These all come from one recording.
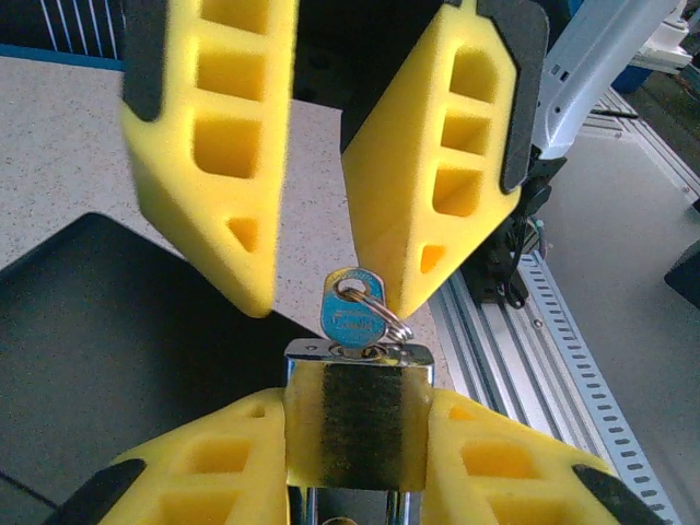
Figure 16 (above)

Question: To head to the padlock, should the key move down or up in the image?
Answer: Down

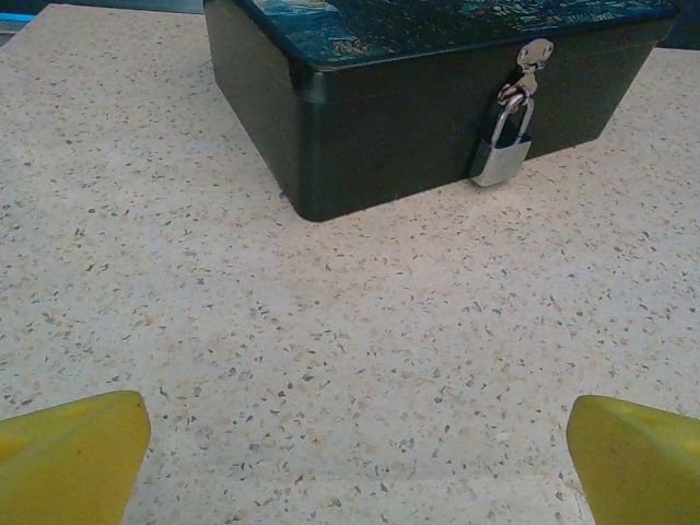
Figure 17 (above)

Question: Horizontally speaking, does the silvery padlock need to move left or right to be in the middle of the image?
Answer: Left

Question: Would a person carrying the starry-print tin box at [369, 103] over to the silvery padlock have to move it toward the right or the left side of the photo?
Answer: Right

